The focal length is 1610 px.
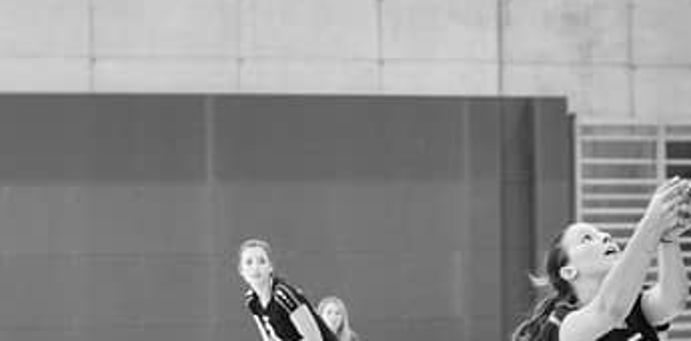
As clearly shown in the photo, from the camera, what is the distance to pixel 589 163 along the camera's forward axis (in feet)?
63.8

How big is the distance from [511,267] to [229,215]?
3.43 meters

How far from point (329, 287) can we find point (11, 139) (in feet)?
13.1

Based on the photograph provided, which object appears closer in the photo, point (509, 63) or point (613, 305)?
point (613, 305)

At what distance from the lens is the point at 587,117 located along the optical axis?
19422 mm

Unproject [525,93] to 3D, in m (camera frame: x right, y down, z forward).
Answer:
(2.13, -0.91, 19.25)

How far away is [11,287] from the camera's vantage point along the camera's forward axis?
17.6m

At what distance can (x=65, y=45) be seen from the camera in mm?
17906

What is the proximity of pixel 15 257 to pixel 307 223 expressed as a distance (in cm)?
336

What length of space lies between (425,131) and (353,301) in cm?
216

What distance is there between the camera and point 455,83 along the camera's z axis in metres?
19.1

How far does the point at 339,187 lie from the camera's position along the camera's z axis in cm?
1864

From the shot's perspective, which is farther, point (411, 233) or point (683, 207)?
point (411, 233)

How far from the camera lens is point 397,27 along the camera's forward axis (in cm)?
1889

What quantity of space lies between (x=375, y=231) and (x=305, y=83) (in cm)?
190

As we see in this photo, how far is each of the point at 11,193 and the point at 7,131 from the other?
2.27ft

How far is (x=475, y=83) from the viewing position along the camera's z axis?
752 inches

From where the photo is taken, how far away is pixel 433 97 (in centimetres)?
1885

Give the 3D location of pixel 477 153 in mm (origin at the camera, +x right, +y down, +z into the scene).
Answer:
(1549, -200, 19050)

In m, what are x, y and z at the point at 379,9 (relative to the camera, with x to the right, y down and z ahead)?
(0.39, -1.88, 18.84)

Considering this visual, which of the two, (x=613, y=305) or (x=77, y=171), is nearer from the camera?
(x=613, y=305)
